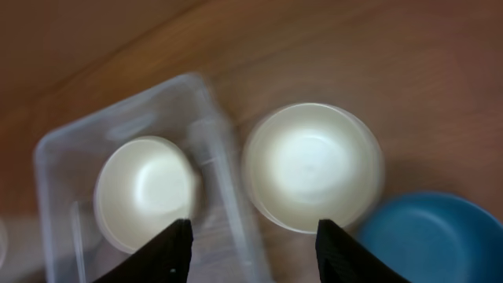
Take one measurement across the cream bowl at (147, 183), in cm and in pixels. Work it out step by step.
True span ≈ 16.5 cm
Edges: (95, 218), (188, 162)
Span in pixels = √((188 − 95)² + (218 − 162)²) = 109 px
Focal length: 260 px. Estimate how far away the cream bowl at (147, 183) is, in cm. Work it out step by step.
Distance = focal length × true span / span in pixels = 260 × 16.5 / 109 = 39.4 cm
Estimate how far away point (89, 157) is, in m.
0.433
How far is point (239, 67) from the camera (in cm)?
45.0
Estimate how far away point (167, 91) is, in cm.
34.4
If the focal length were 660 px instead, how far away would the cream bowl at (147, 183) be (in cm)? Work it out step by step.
Distance = focal length × true span / span in pixels = 660 × 16.5 / 109 = 99.9 cm
